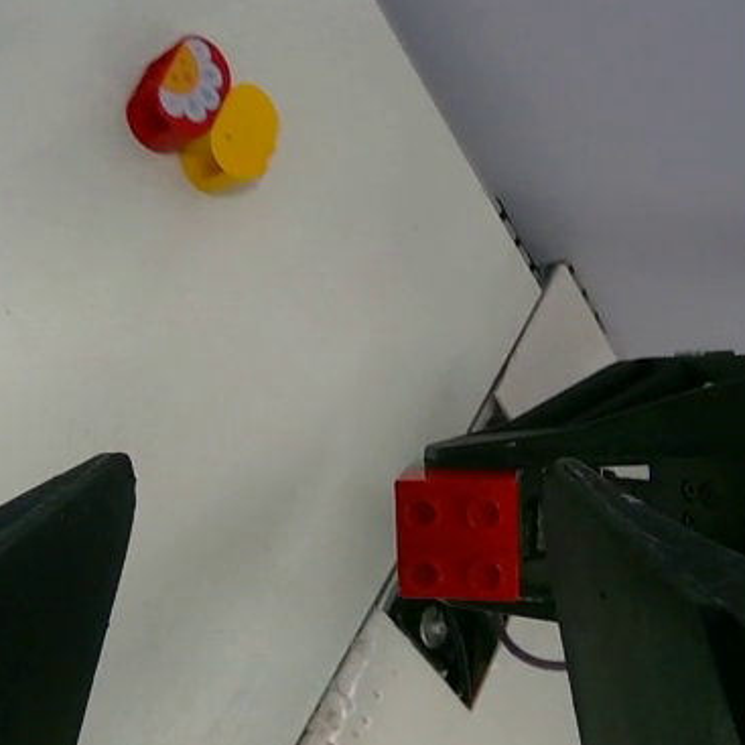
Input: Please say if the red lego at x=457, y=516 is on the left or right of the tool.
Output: right
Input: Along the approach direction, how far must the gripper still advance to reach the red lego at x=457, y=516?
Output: 2.1 centimeters
